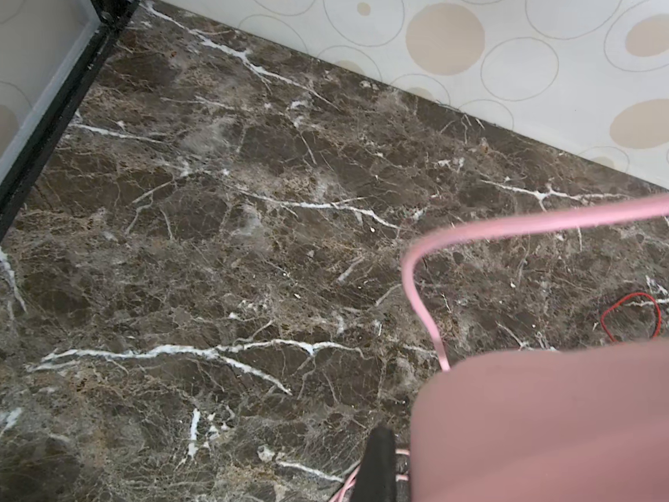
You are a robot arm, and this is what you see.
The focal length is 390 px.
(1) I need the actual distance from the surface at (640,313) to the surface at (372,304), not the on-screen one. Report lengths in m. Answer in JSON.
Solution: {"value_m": 0.414}
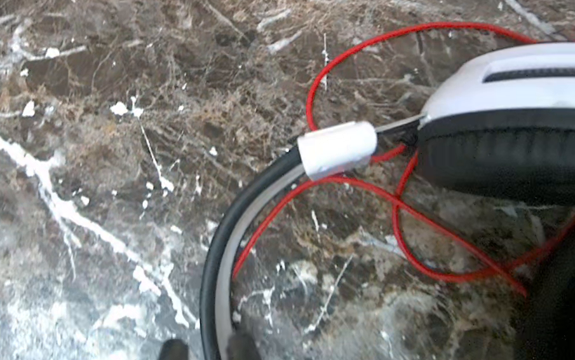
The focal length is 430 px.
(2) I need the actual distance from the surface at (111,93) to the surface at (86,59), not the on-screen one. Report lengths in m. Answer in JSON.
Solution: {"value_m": 0.030}
